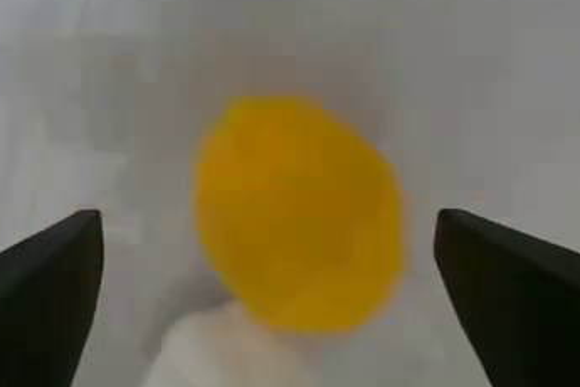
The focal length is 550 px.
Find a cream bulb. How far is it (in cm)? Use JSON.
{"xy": [216, 379], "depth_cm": 18.1}
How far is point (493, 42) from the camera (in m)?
0.152
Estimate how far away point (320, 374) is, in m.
0.182
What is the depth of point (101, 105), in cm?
15.3
